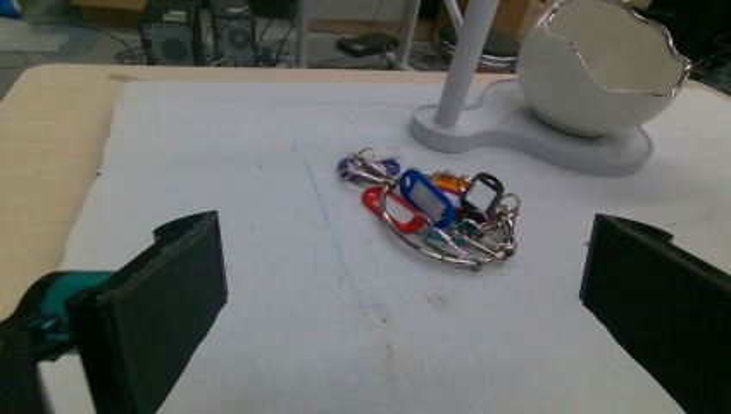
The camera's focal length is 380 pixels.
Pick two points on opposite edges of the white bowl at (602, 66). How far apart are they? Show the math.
Real span: about 12.2 cm
Opposite edges: (536, 24), (655, 112)
Span in pixels = sqrt((655 - 536)^2 + (112 - 24)^2) = 148 px
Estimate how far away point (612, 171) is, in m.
0.325
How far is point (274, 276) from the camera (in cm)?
19.4
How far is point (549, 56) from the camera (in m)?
0.311
